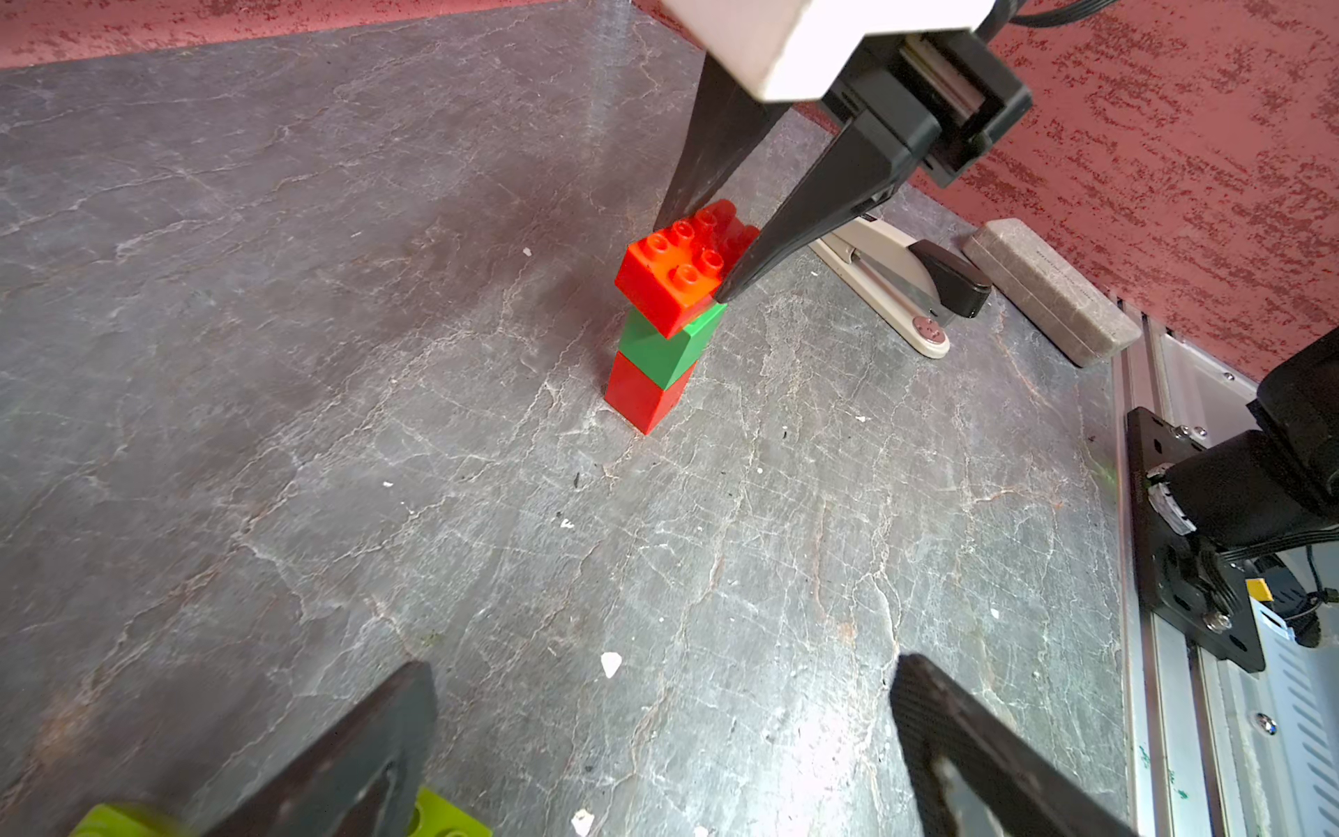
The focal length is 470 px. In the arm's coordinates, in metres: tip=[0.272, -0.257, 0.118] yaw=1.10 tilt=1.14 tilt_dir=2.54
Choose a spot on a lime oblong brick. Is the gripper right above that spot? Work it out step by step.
Lime oblong brick: pixel (657, 356)
Spot straight below the gripper: (590, 738)
Offset right in the image ≈ 0.012 m
Offset up in the image ≈ 0.140 m
Image right, in the arm's axes = (cos(yaw), sin(yaw)) = (cos(1.10), sin(1.10)) = (0.454, 0.891)
Image up, in the arm's axes = (-sin(yaw), cos(yaw)) = (-0.891, 0.454)
Move = offset right · image right + offset up · image up = 0.012 · (0.454, 0.891) + 0.140 · (-0.891, 0.454) = (-0.119, 0.074) m
Target = tip + move = (0.272, -0.257) + (-0.119, 0.074) = (0.153, -0.183) m
Length of the move = √((-0.119)² + 0.074²) = 0.140 m
Lined up (within 0.02 m)? 0.140 ≥ 0.02, so no
